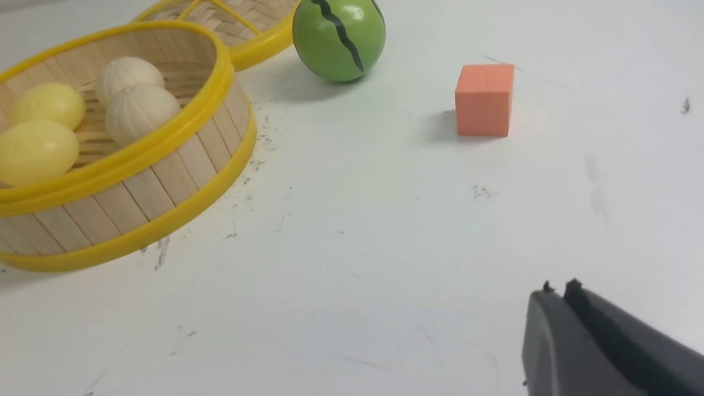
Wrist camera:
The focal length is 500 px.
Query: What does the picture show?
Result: A scuffed white surface holds a yellow-rimmed basket of pale yellow and whitish rounded objects, part of another basket, a green striped ball and an orange-red block, with a dark gripper at the lower right.
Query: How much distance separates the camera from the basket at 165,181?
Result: 32 centimeters
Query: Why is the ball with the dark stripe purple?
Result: The ball with the dark stripe is actually green, not purple.
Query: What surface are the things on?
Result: They are on a white surface with dark scuffs and marks.
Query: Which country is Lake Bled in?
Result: Slovenia
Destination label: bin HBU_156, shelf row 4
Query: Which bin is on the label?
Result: HBU_156
